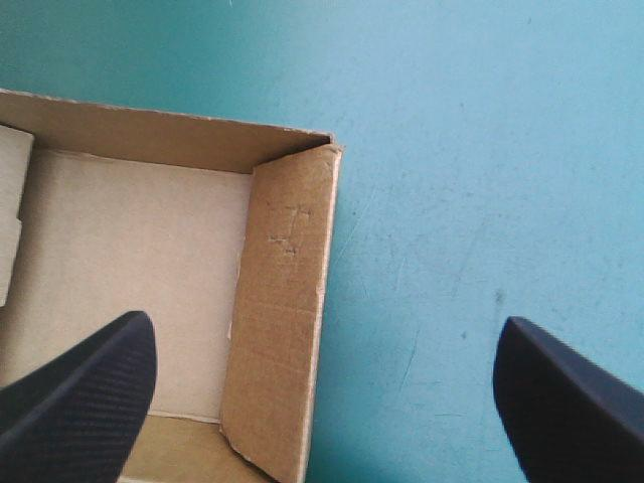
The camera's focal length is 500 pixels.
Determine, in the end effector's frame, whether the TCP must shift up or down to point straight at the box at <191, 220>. Down
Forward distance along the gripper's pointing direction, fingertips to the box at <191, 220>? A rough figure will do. Approximately 23 cm
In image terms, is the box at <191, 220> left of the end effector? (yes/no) Yes
